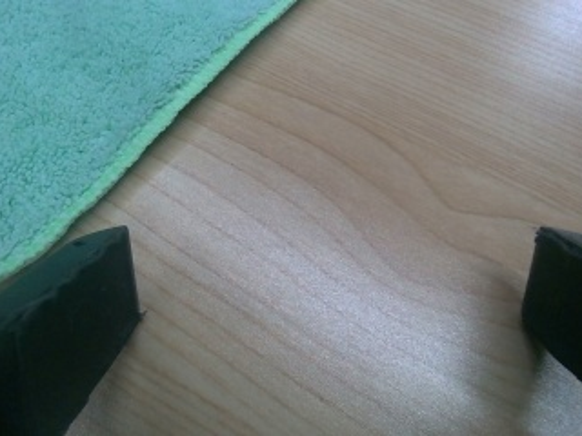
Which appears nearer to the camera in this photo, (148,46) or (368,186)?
(368,186)

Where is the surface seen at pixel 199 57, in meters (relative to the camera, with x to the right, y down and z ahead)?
(-0.030, -0.053, 0.131)

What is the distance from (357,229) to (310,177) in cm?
2.1

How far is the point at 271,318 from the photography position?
0.096m

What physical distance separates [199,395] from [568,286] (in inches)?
3.08

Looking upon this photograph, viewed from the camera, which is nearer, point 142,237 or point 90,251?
point 90,251

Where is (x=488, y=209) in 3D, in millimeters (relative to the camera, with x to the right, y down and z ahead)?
(54, -2, 108)

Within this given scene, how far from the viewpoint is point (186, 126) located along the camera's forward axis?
0.122 metres

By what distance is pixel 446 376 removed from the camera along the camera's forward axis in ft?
0.294

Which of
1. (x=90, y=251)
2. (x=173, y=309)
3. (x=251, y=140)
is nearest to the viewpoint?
(x=90, y=251)

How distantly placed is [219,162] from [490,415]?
9.3cm

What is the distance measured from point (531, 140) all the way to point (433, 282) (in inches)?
2.26

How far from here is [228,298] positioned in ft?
0.321

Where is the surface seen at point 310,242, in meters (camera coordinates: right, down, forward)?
(0.005, 0.006, 0.104)

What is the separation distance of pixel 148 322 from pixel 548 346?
0.088 metres

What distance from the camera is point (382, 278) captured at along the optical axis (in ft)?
0.327

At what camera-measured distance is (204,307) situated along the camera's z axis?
97 millimetres

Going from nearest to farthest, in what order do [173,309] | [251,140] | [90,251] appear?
[90,251], [173,309], [251,140]

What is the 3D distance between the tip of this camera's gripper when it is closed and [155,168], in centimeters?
5.3

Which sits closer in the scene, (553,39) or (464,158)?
(464,158)

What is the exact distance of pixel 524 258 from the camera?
0.334ft

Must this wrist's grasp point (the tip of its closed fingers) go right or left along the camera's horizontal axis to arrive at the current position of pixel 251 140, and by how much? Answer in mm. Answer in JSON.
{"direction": "left", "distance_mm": 21}

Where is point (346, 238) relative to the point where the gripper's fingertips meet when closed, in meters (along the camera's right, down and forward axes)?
(0.005, -0.001, -0.008)

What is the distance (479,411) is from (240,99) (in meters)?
0.107

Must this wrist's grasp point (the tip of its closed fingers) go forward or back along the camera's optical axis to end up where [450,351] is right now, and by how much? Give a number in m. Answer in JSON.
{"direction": "back", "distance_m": 0.020}

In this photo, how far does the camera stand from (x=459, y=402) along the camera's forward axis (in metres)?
0.087

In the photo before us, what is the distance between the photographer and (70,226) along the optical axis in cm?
10.7
